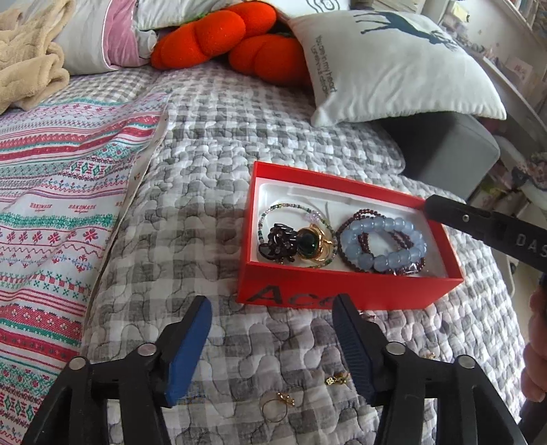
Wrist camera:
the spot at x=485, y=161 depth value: 36 cm
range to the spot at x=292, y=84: 51 cm
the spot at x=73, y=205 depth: 23 cm
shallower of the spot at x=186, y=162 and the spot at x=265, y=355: The spot at x=265, y=355
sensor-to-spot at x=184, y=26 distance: 45 cm
